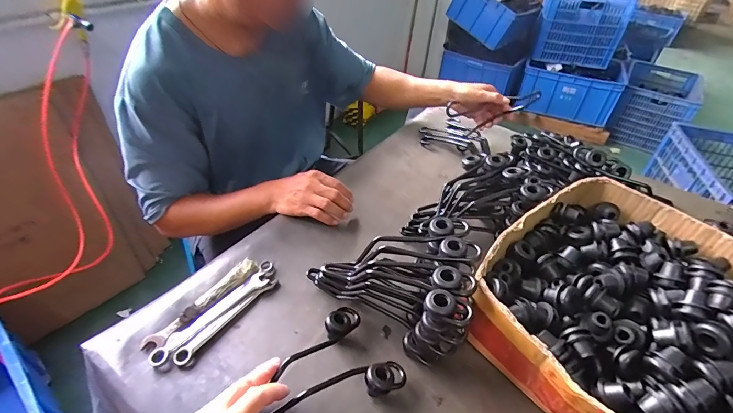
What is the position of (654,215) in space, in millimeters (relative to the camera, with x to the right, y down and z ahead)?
(416, 12, 526)

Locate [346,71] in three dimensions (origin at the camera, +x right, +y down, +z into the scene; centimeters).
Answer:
(-4.8, -33.3, 89.9)

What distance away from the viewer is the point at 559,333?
39.6 centimetres

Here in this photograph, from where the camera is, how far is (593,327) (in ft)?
1.293

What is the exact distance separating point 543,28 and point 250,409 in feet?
8.968

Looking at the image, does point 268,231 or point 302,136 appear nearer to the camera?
point 268,231

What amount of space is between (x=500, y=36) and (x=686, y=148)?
3.919 ft

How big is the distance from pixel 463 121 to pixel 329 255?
53.1 cm

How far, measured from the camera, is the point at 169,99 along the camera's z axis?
621 millimetres

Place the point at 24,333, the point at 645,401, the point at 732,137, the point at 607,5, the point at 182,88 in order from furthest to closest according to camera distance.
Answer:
the point at 607,5
the point at 732,137
the point at 24,333
the point at 182,88
the point at 645,401

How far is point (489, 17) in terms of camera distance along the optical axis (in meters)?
2.296

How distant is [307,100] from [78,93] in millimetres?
819

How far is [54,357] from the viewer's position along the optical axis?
1132 mm

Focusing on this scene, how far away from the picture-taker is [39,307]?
122.1cm

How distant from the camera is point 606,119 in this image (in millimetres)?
2426

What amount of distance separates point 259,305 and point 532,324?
1.123 feet

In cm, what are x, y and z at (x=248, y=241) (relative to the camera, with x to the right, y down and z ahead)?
(-19.3, 5.7, 59.9)

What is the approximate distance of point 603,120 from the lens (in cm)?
243.4

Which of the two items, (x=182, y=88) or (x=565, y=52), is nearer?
(x=182, y=88)

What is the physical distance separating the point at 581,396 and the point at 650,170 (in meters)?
2.023

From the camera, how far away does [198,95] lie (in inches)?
24.40

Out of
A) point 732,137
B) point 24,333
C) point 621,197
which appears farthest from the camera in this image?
point 732,137

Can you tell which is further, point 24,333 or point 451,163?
point 24,333
